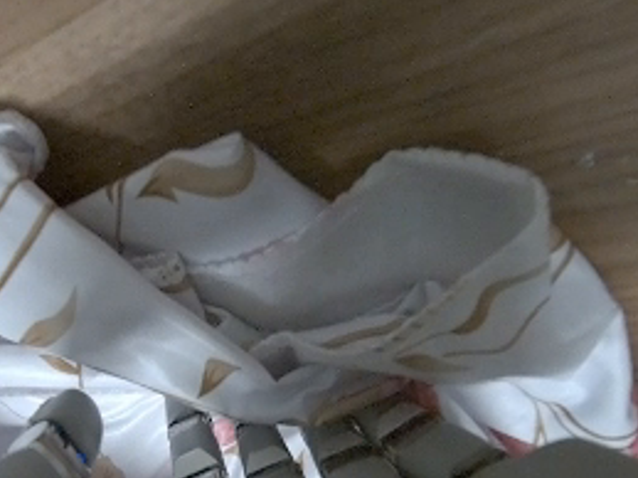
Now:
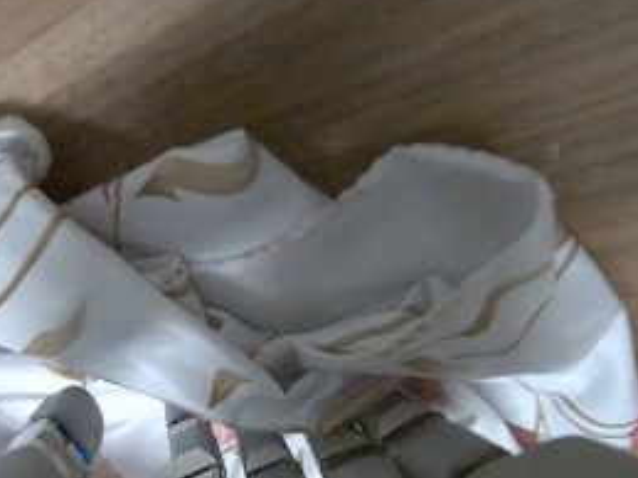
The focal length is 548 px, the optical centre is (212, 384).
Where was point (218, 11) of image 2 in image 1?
[245, 5]
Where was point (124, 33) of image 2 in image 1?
[148, 25]
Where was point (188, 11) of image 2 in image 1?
[215, 4]
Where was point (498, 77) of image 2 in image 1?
[533, 81]
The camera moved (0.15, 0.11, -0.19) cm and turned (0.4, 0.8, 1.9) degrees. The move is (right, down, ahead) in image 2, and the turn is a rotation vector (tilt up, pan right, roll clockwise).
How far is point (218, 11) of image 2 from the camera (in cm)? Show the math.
Same point in image 1: (245, 5)
Lens distortion: small, but non-square pixels can throw off triangulation
Depth by eye ≈ 9.9 cm
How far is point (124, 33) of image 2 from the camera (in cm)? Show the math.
Same point in image 1: (148, 25)
Lens distortion: small, but non-square pixels can throw off triangulation
Depth by eye ≈ 10.7 cm
